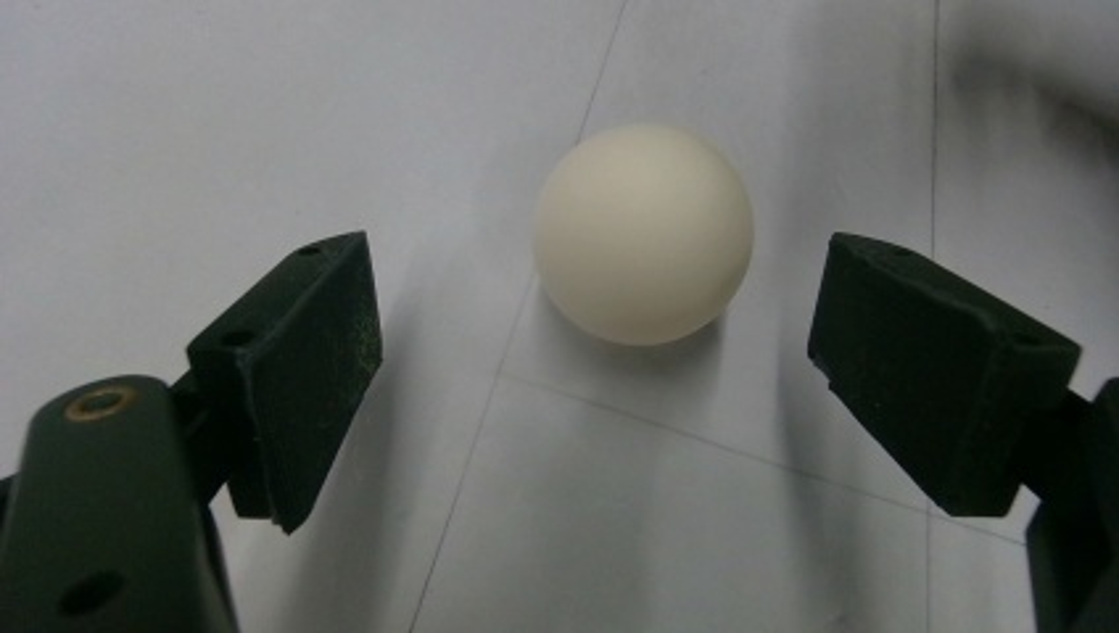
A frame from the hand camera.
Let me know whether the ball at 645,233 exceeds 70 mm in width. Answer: Nope.
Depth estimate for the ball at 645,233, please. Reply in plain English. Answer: From the viewpoint of this photo, the ball at 645,233 is 0.09 m away.
